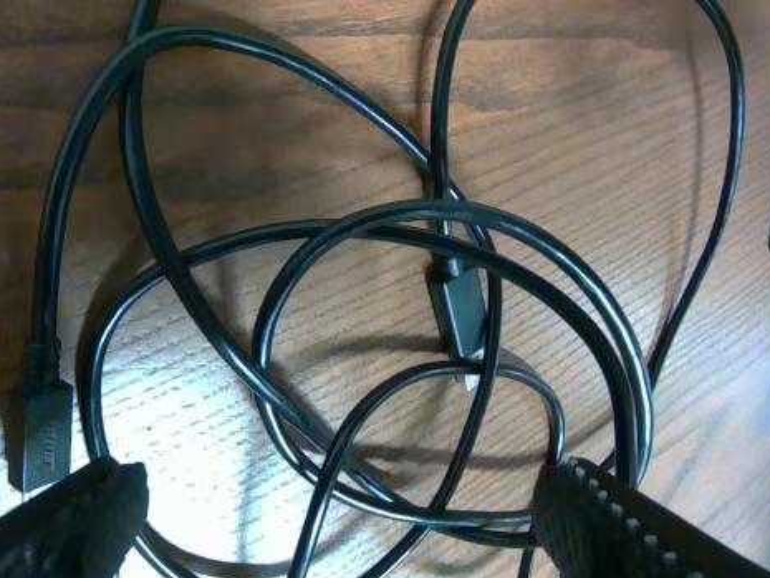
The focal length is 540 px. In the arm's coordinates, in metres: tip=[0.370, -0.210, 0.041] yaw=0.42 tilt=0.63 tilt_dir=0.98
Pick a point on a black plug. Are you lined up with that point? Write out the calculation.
Black plug: pixel (40, 404)
Going straight down, the gripper lands at: (238, 407)
Gap right in the image ≈ -0.044 m
Gap up in the image ≈ 0.010 m
Image right, in the arm's axes = (cos(yaw), sin(yaw)) = (cos(0.42), sin(0.42)) = (0.913, 0.408)
Image up, in the arm's axes = (-sin(yaw), cos(yaw)) = (-0.408, 0.913)
Move = gap right × image right + gap up × image up = -0.044 × (0.913, 0.408) + 0.010 × (-0.408, 0.913) = (-0.044, -0.009) m
Goal = tip + move = (0.370, -0.210) + (-0.044, -0.009) = (0.326, -0.219) m
Distance to move = √((-0.044)² + (-0.009)²) = 0.045 m
Lined up (within 0.02 m)? 0.045 ≥ 0.02, so no
